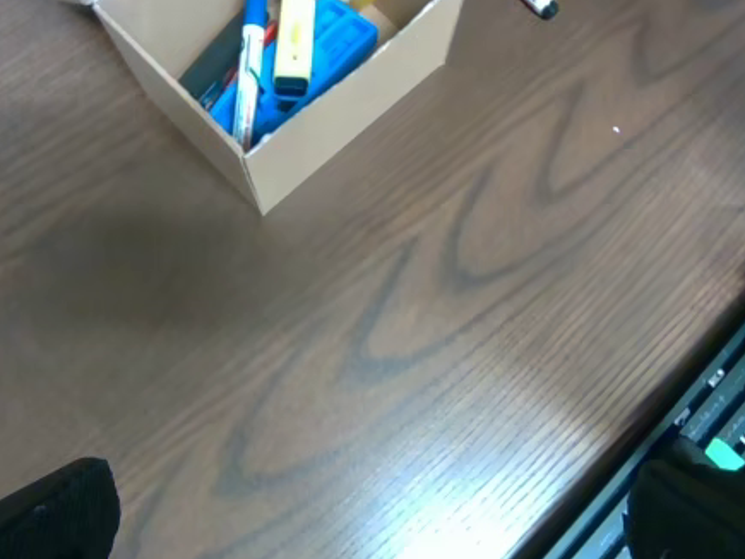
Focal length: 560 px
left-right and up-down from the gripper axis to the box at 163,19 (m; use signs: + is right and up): [-0.139, +0.074]
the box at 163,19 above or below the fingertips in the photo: above
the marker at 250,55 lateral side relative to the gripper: left
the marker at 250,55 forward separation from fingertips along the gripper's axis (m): 0.350
